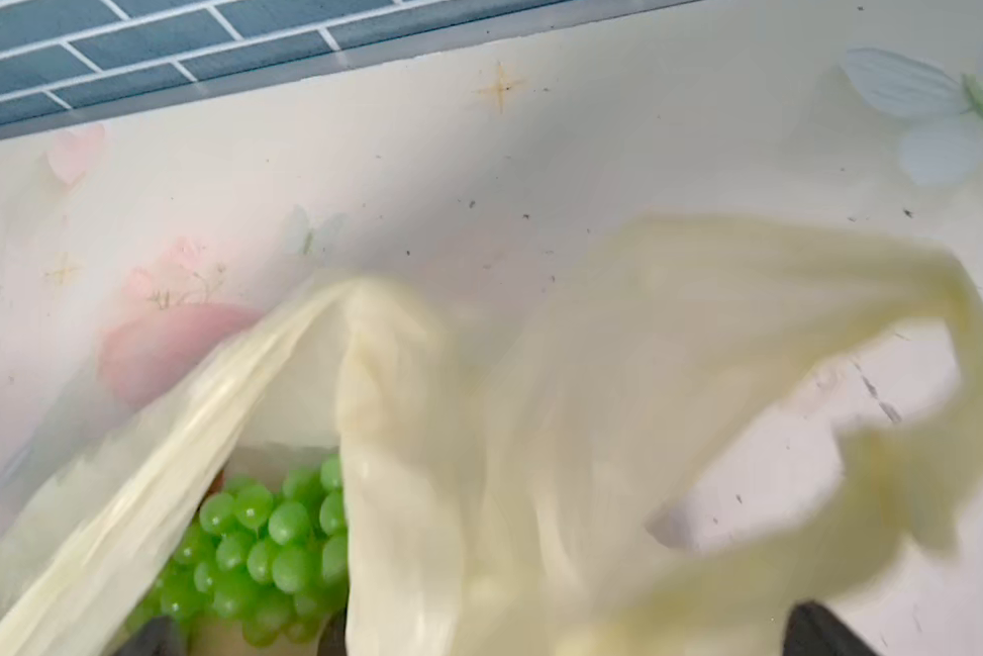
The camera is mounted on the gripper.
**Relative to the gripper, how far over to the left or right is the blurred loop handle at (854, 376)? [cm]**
18 cm right

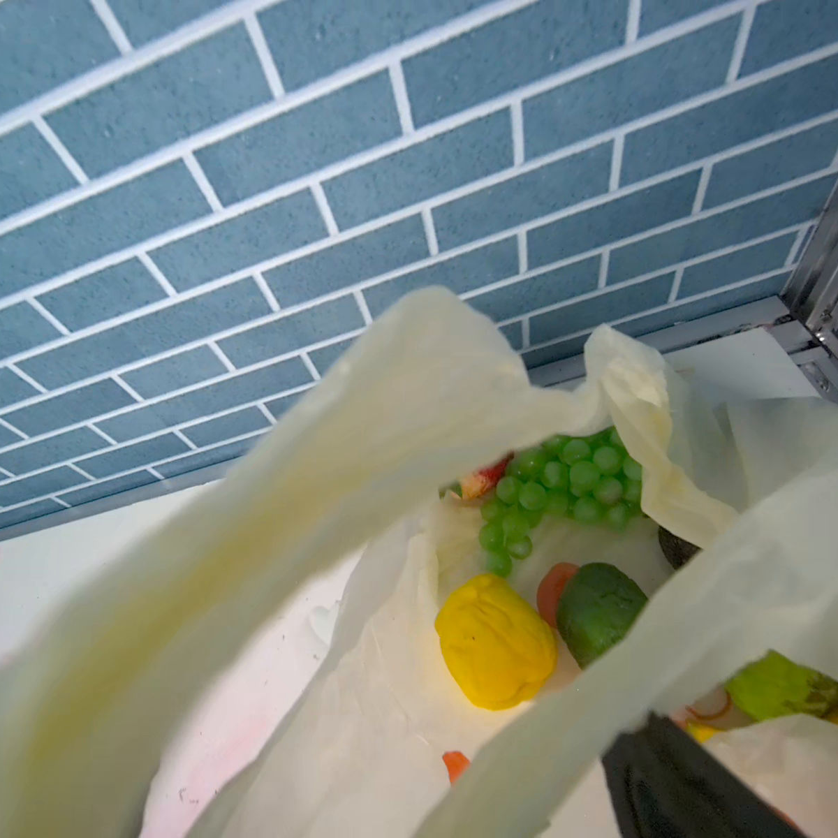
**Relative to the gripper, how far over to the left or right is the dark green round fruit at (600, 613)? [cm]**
14 cm right

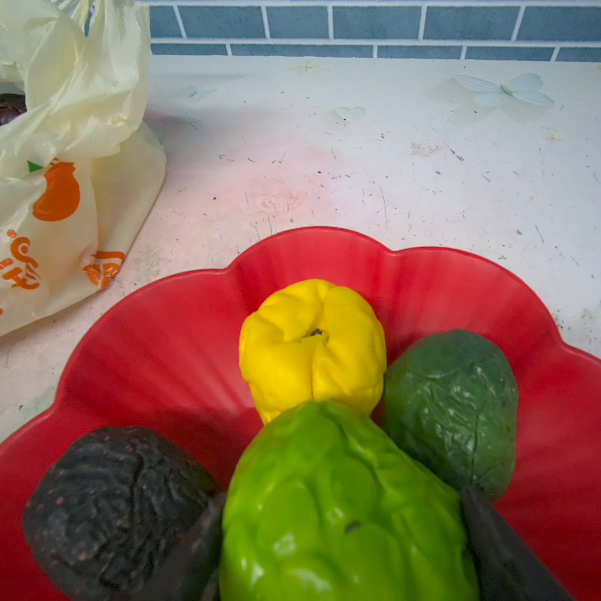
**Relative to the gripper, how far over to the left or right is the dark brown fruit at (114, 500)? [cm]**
7 cm left

